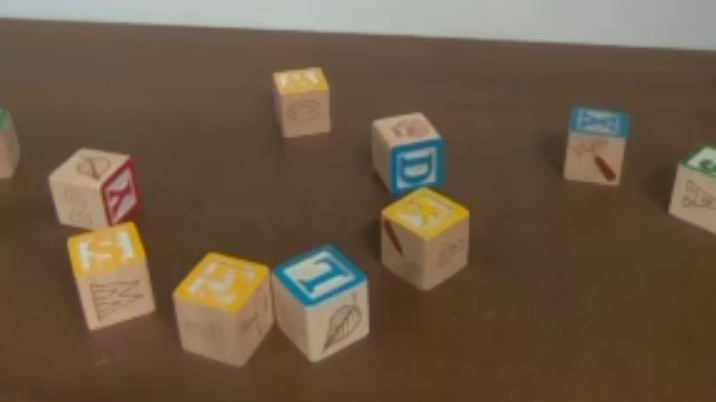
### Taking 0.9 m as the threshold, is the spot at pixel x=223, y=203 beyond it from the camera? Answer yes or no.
no

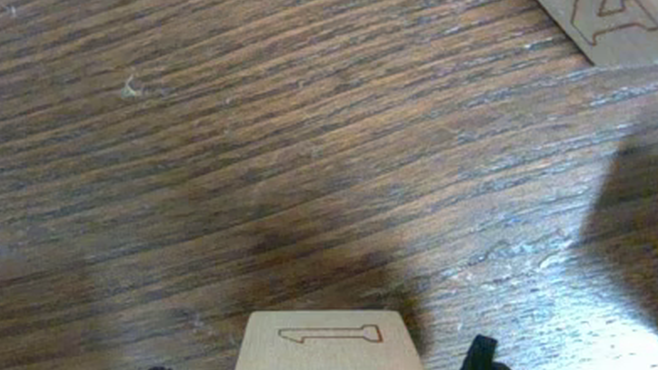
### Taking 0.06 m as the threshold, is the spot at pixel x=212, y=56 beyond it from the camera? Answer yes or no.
yes

